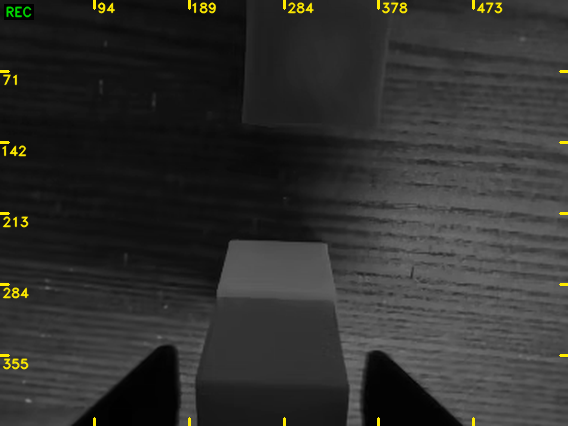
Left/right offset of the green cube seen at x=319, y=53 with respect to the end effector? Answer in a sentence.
I need to move sideways to line up with the green cube seen at x=319, y=53, and the move is 0.9 centimeters right.
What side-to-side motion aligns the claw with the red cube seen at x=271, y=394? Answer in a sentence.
Measured left/right from the fingertips, the red cube seen at x=271, y=394 sits 0.2 centimeters right.
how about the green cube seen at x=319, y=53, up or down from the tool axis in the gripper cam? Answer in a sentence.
To aim directly at the green cube seen at x=319, y=53, the end effector must shift, in its own camera frame, up.
